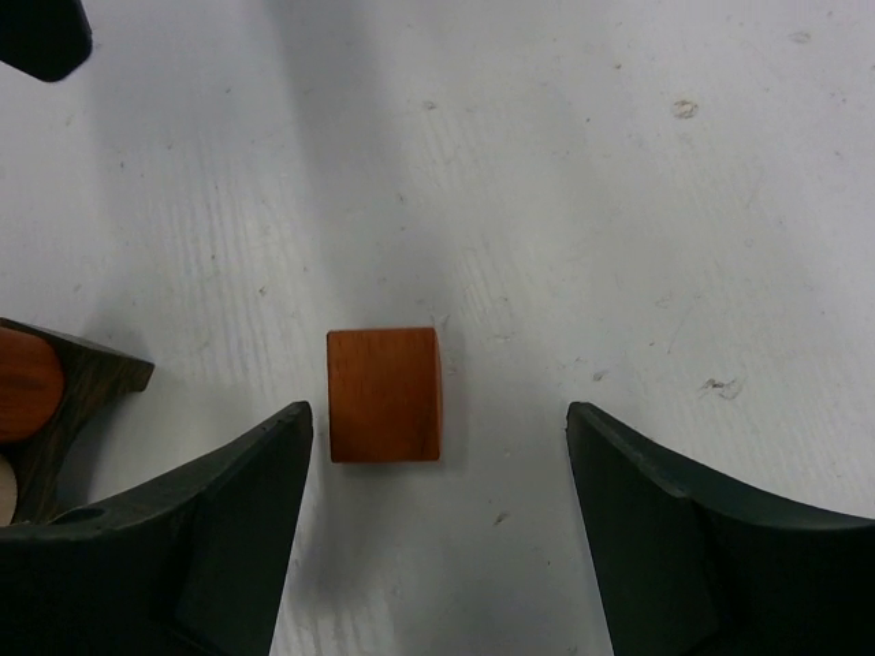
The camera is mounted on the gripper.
Q1. If the orange-brown block near (384, 372) is dragged toward the orange cylinder near (32, 375), which side of the orange-brown block near (384, 372) leads, right or left?
A1. left

Q2. If the orange cylinder near (32, 375) and the orange-brown block near (384, 372) were swept leftward together in the camera's view, which of the orange-brown block near (384, 372) or the orange cylinder near (32, 375) would be at the back, liable to be bumped from behind?
A2. the orange-brown block

